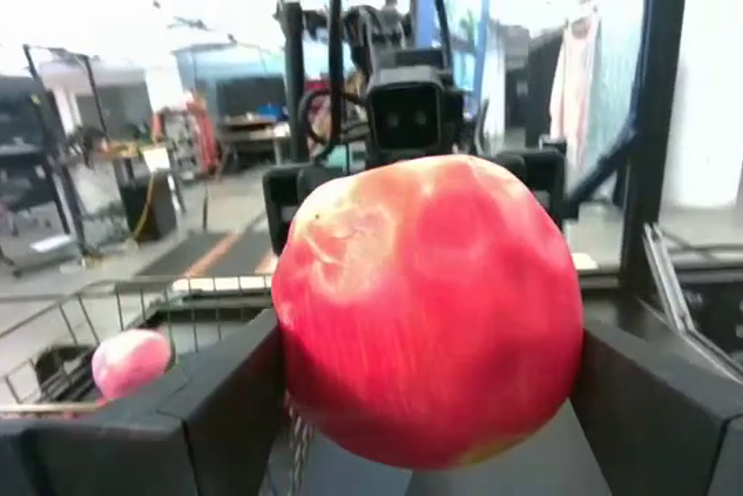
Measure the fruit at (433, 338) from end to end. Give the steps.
Physical size ≈ 6.2 cm
Edge pixels: (404, 162), (454, 464)
Size in the image = √((454 − 404)² + (464 − 162)²) = 306 px
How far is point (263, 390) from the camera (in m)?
0.085
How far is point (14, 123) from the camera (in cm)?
326.1
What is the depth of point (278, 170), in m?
0.281
